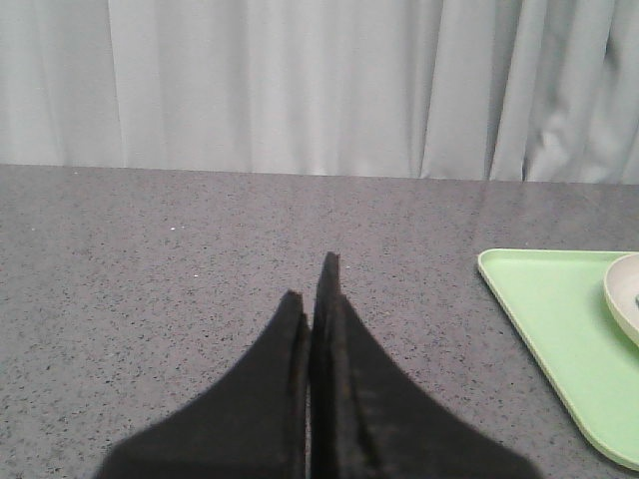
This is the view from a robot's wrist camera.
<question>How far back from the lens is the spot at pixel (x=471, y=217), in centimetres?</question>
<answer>65.2 cm</answer>
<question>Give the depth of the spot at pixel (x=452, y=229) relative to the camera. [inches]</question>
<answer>24.2 in</answer>
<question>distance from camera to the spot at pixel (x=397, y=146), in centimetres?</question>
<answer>74.0 cm</answer>
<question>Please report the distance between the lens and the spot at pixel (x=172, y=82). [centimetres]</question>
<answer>67.3 cm</answer>
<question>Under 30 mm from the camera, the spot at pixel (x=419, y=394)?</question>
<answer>No</answer>
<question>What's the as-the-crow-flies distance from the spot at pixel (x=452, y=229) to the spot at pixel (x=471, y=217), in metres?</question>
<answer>0.053 m</answer>
